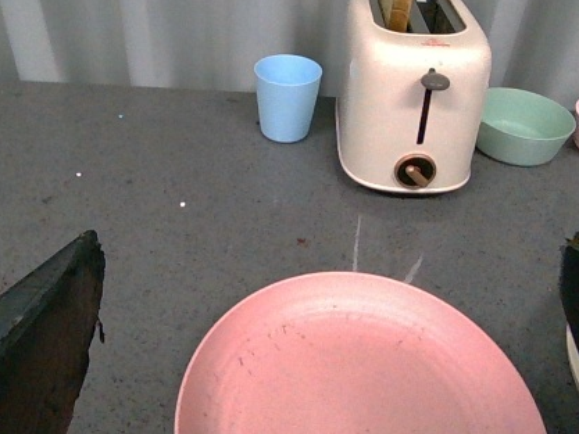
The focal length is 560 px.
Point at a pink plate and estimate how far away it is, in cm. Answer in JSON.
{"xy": [328, 366], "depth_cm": 40.2}
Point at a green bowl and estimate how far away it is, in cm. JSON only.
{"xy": [522, 121], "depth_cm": 71.5}
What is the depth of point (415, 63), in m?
0.493
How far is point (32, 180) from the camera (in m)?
0.577
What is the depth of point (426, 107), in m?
0.502
